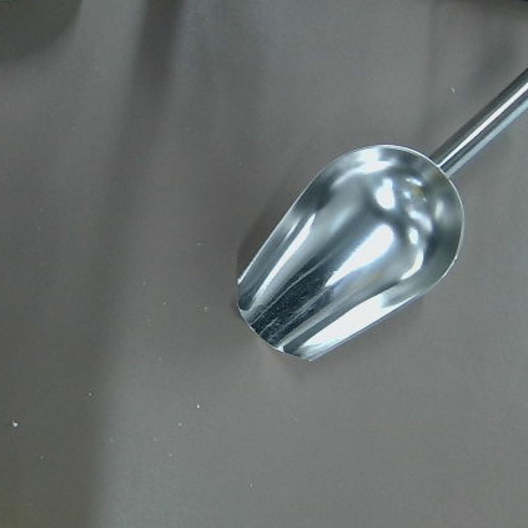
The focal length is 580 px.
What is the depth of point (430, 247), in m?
0.346
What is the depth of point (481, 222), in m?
0.385
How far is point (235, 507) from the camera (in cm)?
37.1
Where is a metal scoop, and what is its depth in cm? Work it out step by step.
Pixel: (357, 249)
Edges: (375, 146), (449, 268)
Apparent span = √((449 - 375)² + (268 - 146)²) = 143 px
True span ≈ 8.5 cm
Depth = focal length × true span / apparent span = 580 × 8.5 / 143 = 34.5 cm
